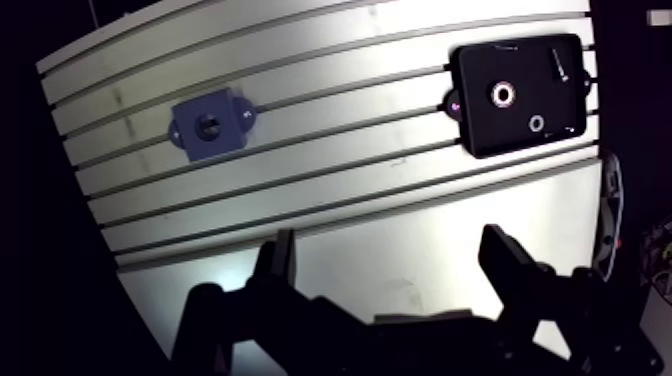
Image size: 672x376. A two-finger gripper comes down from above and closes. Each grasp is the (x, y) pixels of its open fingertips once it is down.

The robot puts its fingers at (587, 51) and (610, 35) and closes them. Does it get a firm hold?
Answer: No

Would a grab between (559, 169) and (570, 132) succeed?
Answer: No

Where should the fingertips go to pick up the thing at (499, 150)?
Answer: [[523, 161], [535, 121]]

